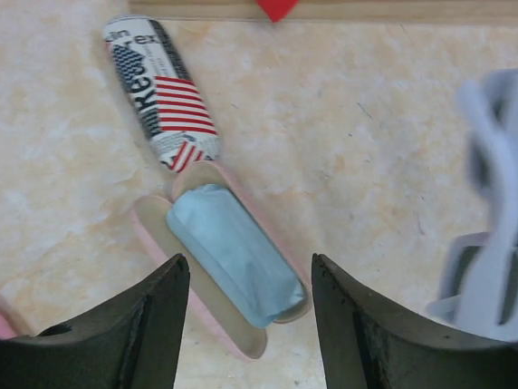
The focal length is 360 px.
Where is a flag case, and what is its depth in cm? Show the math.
Pixel: (157, 95)
Opposite edges: (132, 104), (190, 77)
Size in pixels = sqrt((190 - 132)**2 + (104 - 77)**2) = 64 px
True size ~ 5.9 cm
Distance from the camera = focal length * true size / size in pixels = 360 * 5.9 / 64 = 33.2 cm
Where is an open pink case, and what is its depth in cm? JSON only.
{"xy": [157, 238], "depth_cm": 27.3}
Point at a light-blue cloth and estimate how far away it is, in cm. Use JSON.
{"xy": [230, 249], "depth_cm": 31.9}
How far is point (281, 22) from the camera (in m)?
0.40
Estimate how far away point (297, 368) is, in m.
0.32
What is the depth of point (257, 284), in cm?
31.5
